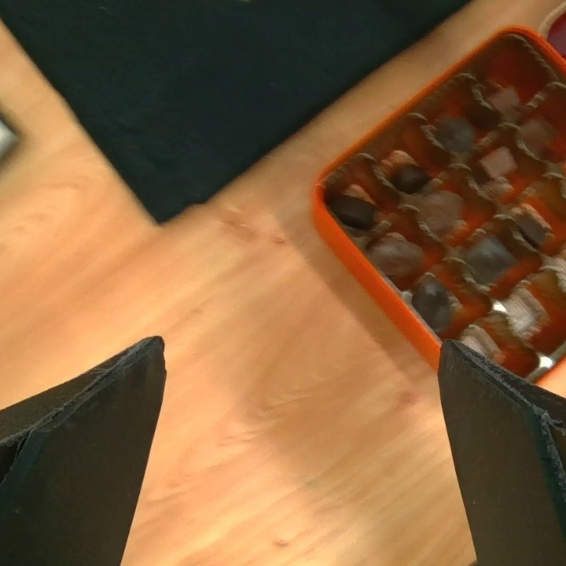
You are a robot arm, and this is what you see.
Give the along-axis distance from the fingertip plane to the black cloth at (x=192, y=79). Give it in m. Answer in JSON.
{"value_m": 0.272}
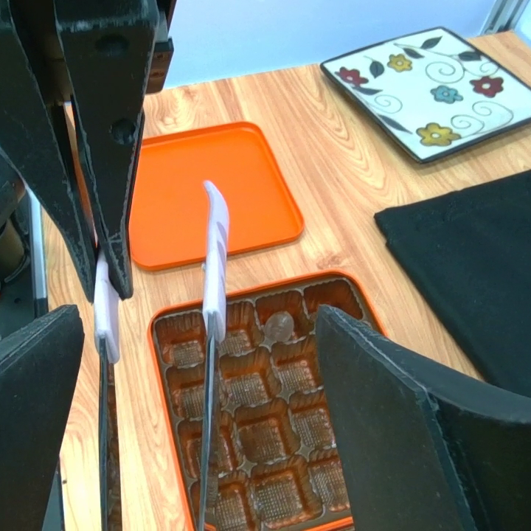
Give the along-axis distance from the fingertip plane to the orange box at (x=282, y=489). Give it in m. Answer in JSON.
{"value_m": 0.016}
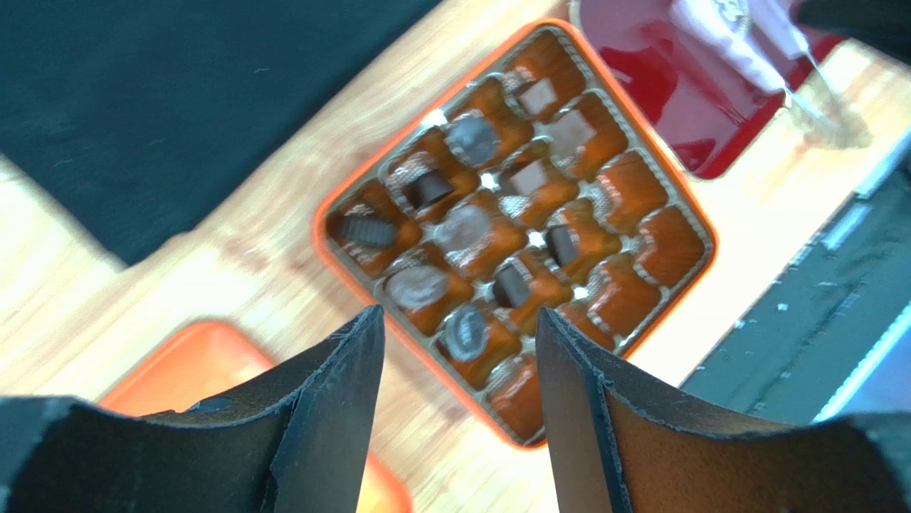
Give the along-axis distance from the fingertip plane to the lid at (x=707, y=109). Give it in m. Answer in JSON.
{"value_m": 0.227}
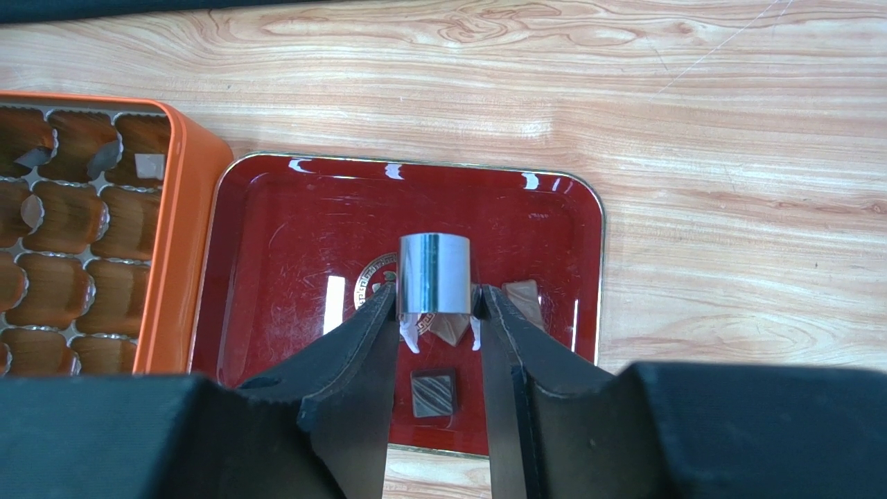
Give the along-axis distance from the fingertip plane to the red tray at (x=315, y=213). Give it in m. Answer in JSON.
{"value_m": 0.120}
